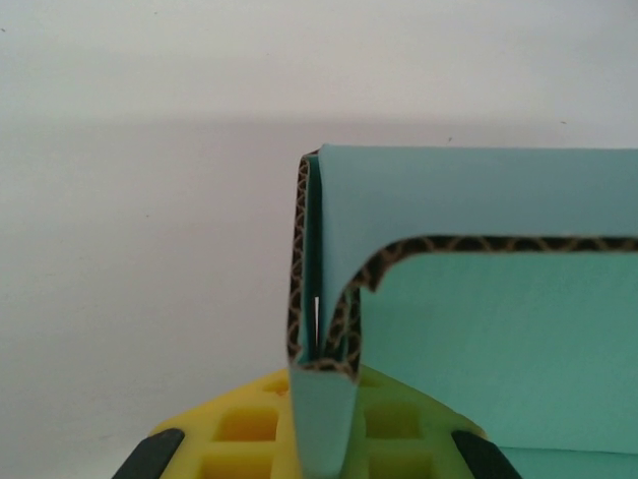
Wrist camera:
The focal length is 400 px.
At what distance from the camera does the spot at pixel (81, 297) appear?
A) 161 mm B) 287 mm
A
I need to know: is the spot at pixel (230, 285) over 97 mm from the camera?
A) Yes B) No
A
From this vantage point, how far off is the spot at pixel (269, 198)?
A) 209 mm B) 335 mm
A
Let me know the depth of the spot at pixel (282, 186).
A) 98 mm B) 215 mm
B
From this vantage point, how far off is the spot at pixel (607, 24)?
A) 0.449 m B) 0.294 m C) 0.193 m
A
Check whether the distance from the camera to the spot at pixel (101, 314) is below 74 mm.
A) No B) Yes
A
